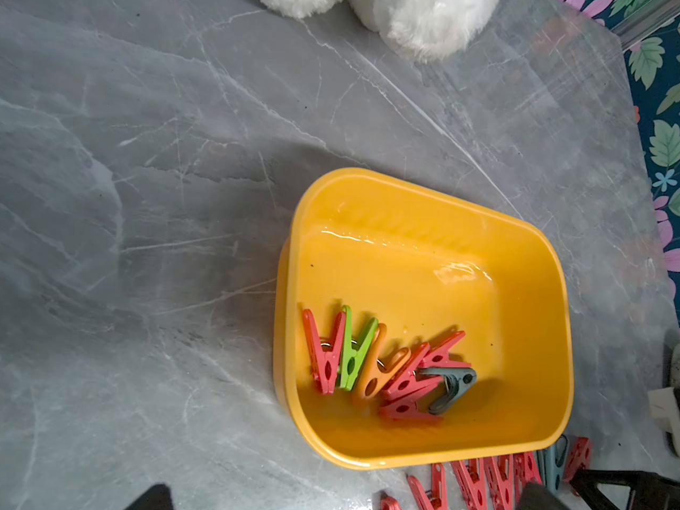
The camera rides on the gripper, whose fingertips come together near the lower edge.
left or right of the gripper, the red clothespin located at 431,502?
Right, I think.
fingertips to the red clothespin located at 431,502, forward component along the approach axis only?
Roughly 11.8 centimetres ahead of the tips.
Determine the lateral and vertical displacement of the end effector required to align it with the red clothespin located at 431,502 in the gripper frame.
Shift 6.1 centimetres to the right and 16.9 centimetres down.
